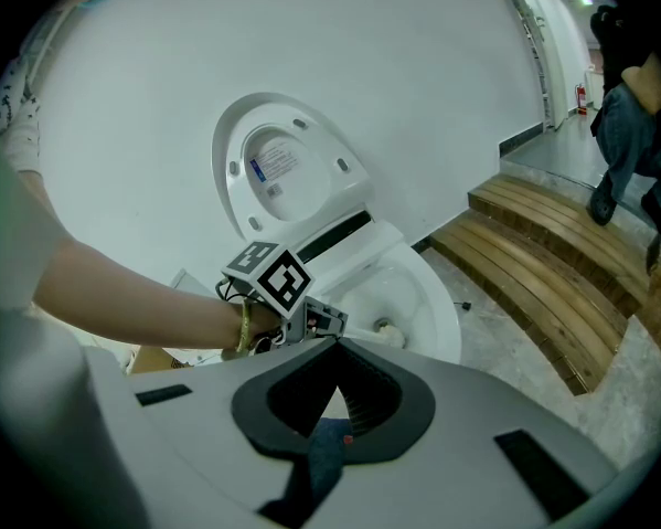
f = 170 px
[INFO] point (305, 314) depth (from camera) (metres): 0.207
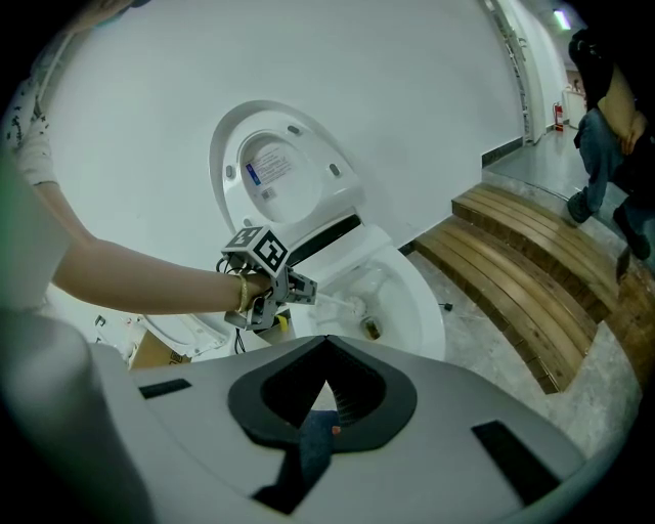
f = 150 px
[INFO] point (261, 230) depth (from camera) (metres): 0.231
